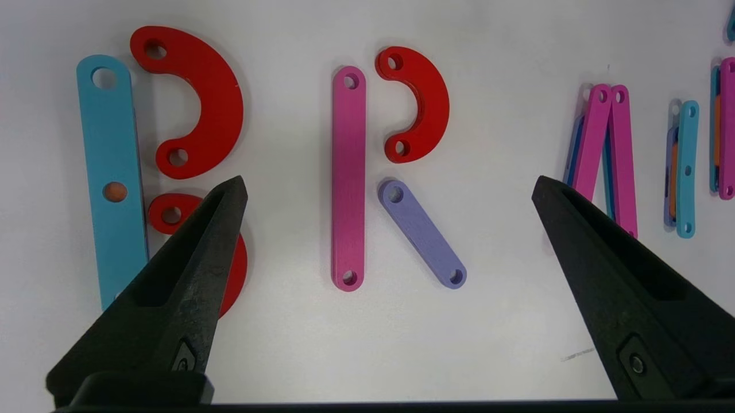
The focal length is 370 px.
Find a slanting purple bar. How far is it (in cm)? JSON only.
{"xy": [423, 234], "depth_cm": 23.4}
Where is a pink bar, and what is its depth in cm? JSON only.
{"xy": [348, 177], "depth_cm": 21.3}
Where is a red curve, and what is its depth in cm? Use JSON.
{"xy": [435, 105], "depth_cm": 23.0}
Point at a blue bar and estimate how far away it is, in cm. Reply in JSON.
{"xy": [112, 177], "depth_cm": 16.8}
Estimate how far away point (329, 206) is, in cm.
21.7
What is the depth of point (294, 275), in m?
0.213
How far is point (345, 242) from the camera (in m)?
0.215
